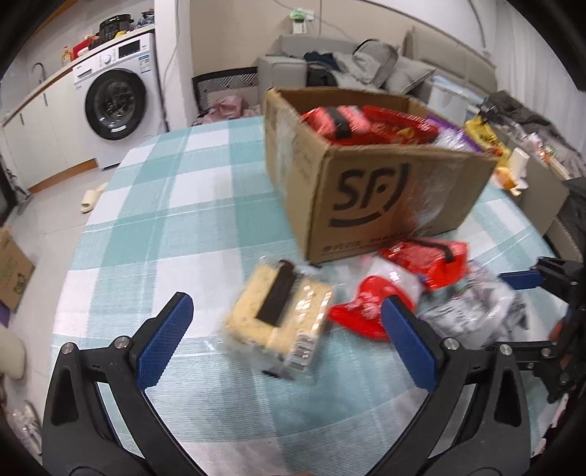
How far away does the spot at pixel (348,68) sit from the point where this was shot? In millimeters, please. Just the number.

1492

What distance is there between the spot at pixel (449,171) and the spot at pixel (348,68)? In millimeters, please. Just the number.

1893

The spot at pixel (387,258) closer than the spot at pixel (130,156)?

yes

